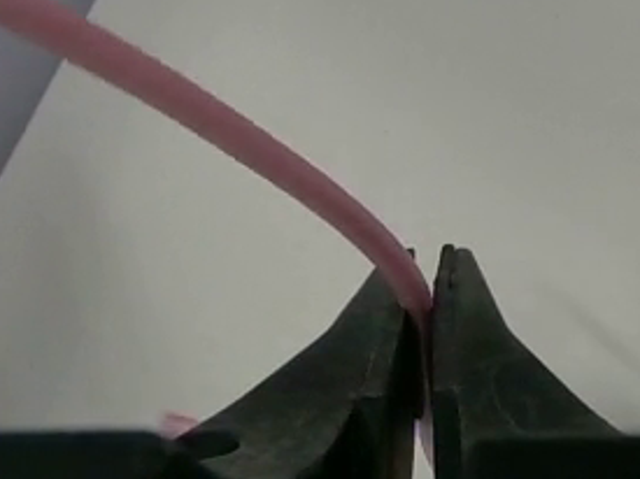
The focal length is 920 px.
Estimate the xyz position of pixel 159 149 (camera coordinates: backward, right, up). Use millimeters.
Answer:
(-477, -79, 46)

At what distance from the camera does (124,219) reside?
483mm

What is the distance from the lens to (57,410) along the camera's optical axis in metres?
0.477

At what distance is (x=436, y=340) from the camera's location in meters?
0.105

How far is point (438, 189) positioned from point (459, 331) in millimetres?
194

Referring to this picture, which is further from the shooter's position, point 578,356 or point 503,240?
point 503,240

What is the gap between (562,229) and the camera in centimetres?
25.0

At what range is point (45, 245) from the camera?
55.9 cm

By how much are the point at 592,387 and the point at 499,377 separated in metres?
0.148

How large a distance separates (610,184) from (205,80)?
0.866 feet

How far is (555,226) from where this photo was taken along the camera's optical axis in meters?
0.252

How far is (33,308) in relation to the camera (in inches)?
21.32

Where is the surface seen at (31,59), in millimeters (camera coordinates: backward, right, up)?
(-701, -208, 133)

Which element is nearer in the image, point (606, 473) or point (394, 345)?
point (606, 473)

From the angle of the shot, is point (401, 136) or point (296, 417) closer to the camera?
point (296, 417)

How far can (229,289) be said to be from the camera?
0.382m

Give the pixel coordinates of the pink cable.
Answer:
(133, 68)

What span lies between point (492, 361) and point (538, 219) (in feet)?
0.555
